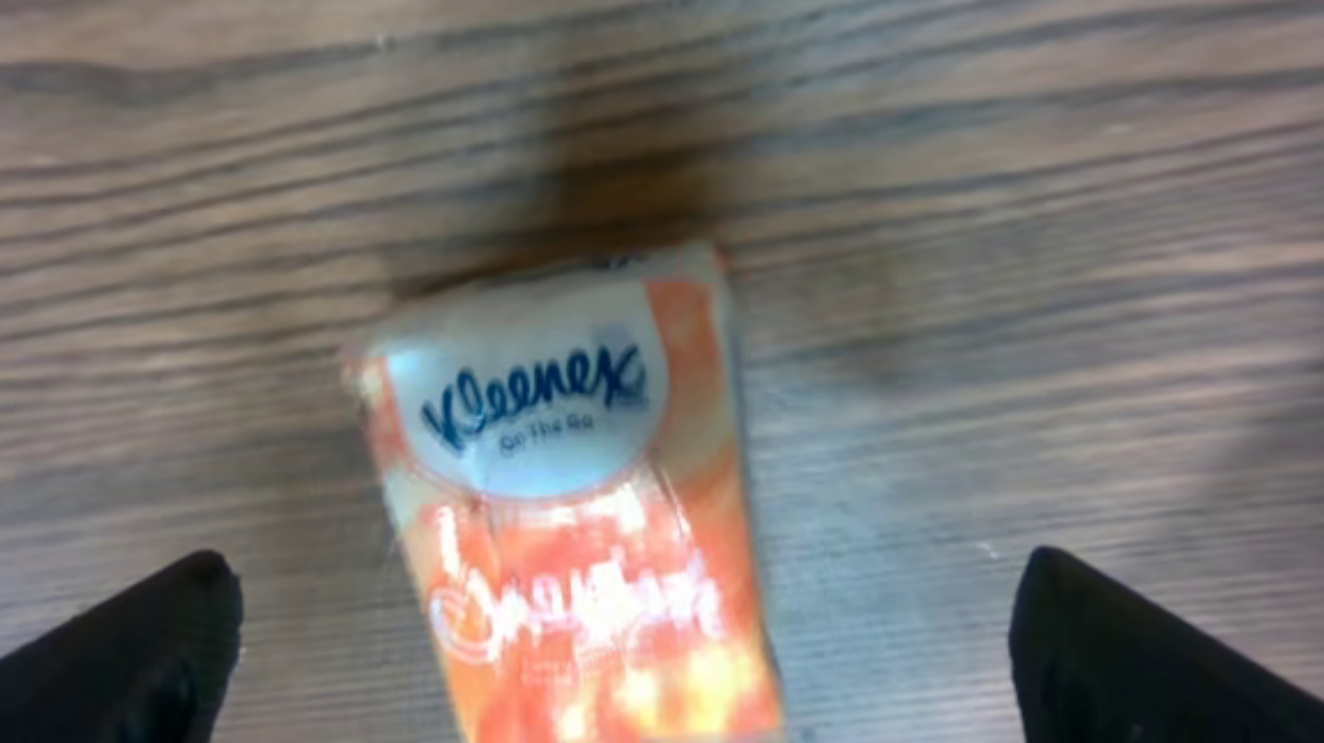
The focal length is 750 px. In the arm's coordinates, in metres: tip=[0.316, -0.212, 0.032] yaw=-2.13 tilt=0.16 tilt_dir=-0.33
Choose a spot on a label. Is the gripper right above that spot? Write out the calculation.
Label: pixel (535, 396)
Spot straight below the gripper: (601, 562)
Error right in the image ~ -0.009 m
Error up in the image ~ 0.024 m
Image right, in the arm's axes = (cos(yaw), sin(yaw)) = (cos(-2.13), sin(-2.13)) = (-0.531, -0.848)
Image up, in the arm's axes = (-sin(yaw), cos(yaw)) = (0.848, -0.531)
Move = error right * image right + error up * image up = -0.009 * (-0.531, -0.848) + 0.024 * (0.848, -0.531) = (0.025, -0.005) m
Goal = tip + move = (0.316, -0.212) + (0.025, -0.005) = (0.341, -0.217) m
Distance to move = sqrt(0.025**2 + (-0.005)**2) = 0.025 m
Lined up (within 0.02 m)? 0.025 >= 0.02, so no
